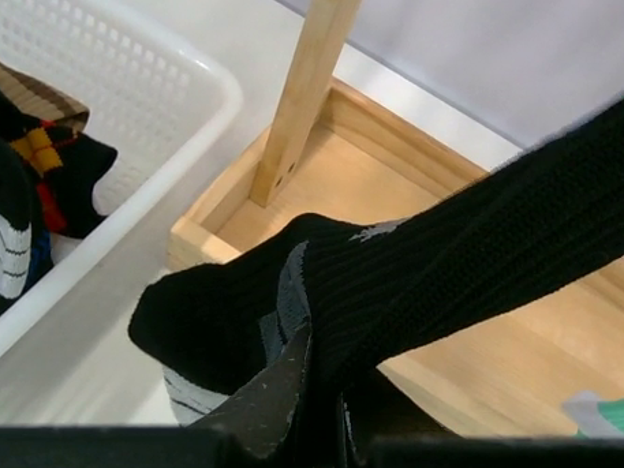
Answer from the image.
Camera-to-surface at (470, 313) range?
About 9.4 centimeters
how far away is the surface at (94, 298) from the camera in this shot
About 37.7 centimeters
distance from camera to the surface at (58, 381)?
About 33.9 centimeters
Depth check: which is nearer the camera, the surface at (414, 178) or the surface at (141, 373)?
The surface at (141, 373)
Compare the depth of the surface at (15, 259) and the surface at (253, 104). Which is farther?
The surface at (253, 104)
